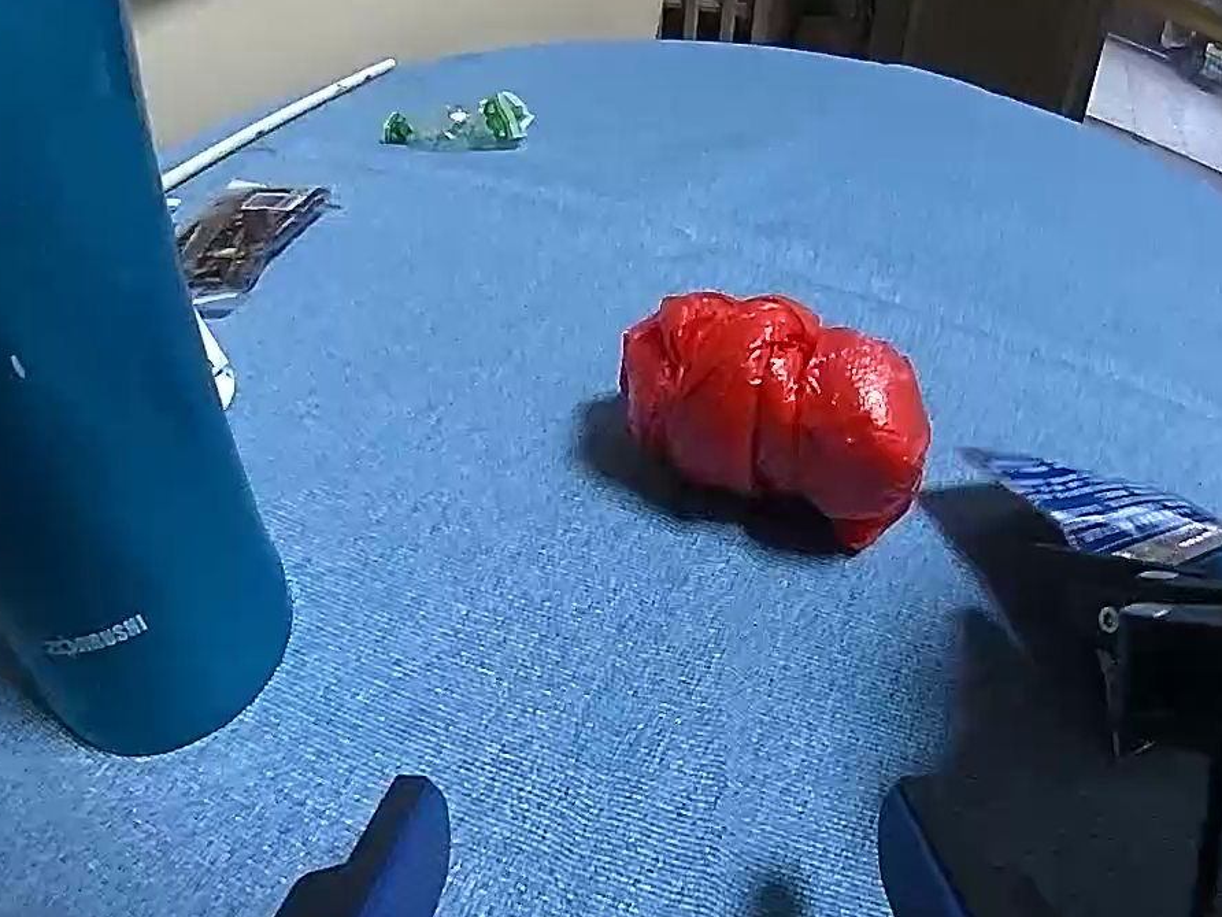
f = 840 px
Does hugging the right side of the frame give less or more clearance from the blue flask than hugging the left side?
more
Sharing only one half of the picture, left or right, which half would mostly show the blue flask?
left
